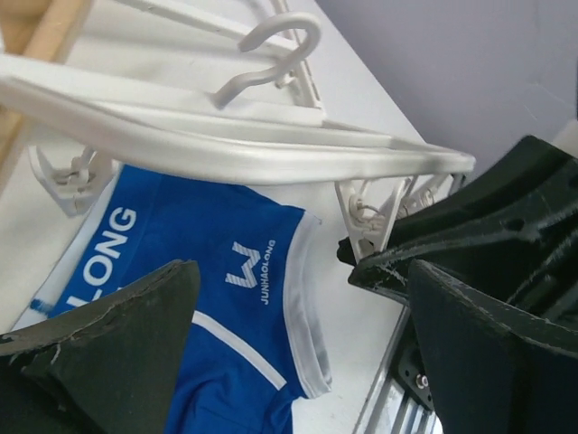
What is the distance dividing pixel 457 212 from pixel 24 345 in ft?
0.63

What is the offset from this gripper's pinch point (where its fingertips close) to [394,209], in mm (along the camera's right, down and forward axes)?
(46, -23, 38)

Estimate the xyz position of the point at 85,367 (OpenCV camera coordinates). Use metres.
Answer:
(-0.039, 0.029, 0.077)

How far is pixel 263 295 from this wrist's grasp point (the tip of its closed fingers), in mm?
197

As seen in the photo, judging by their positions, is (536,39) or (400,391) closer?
(400,391)

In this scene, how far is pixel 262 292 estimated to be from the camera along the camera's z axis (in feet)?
1.11

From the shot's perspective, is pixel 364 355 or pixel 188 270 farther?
pixel 364 355

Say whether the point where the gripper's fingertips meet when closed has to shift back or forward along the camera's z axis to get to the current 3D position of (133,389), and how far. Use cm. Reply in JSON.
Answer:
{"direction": "back", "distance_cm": 5.2}

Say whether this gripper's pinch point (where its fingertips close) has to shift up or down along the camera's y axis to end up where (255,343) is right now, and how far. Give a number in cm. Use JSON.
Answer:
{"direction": "down", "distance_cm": 8.1}

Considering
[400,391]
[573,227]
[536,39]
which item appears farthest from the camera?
[536,39]

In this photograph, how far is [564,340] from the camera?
7.2cm

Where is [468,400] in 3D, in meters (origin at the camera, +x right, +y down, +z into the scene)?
(0.044, 0.045, 0.093)

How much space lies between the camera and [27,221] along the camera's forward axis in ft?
0.85

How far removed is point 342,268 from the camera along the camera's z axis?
0.41 metres

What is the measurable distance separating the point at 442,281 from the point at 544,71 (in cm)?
57.0

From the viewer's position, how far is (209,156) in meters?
0.12

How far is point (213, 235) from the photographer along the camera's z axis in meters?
0.33

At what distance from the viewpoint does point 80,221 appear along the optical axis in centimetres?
27.7

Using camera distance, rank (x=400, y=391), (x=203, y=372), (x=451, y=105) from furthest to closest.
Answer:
(x=451, y=105) → (x=400, y=391) → (x=203, y=372)

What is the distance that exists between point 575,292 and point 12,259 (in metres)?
0.32

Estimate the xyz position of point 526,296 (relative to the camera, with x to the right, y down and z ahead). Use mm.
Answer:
(118, 39, 189)

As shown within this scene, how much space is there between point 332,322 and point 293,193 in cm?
13.6

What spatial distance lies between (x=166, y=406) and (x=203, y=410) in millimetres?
172

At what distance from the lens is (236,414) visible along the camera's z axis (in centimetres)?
28.4

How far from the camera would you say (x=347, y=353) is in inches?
14.77

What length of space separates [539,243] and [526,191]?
0.100ft

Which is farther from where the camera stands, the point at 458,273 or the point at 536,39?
the point at 536,39
